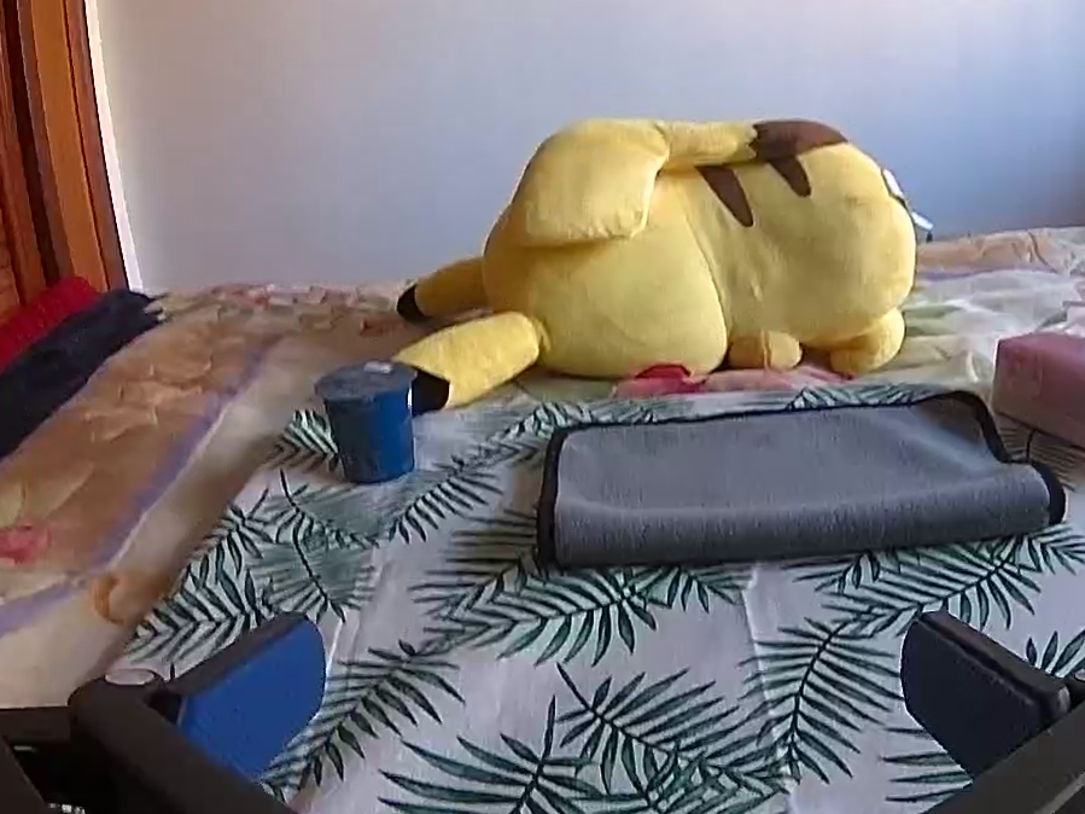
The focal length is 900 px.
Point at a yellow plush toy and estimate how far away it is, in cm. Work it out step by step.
Position in the image: (647, 243)
Endpoints: (643, 120), (661, 364)
Size in pixels = √((661 - 643)² + (364 - 120)²) = 245 px
Physical size ≈ 21.5 cm
Distance = focal length · physical size / size in pixels = 900 · 21.5 / 245 = 79.0 cm
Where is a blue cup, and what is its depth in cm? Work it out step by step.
Position in the image: (366, 396)
Endpoints: (365, 362), (365, 483)
Size in pixels = 483 - 362 = 121 px
Physical size ≈ 8.1 cm
Distance = focal length · physical size / size in pixels = 900 · 8.1 / 121 = 60.2 cm
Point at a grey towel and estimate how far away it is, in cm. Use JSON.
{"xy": [841, 478], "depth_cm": 52.7}
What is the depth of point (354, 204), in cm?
179.4
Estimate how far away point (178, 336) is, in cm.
85.3
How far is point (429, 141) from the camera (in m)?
1.740
